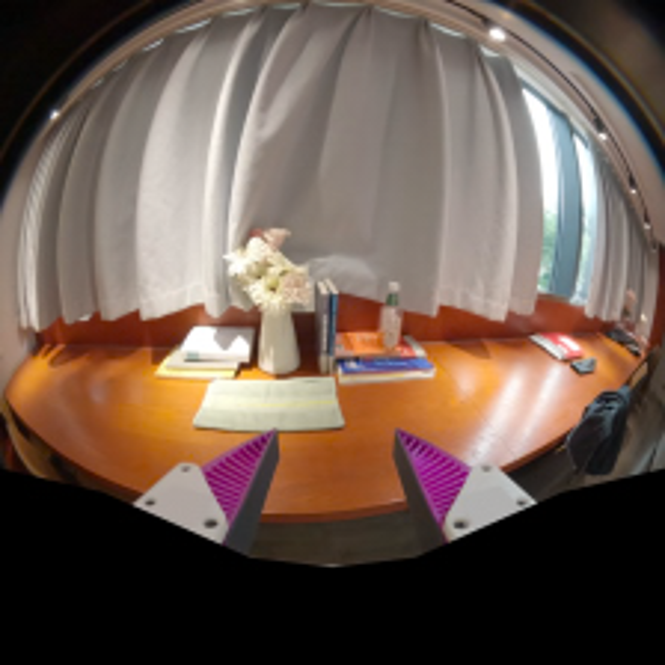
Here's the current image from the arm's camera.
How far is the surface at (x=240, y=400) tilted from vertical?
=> about 89 deg
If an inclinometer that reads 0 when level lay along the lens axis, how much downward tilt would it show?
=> about 25 deg
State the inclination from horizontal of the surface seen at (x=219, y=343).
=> about 9 deg
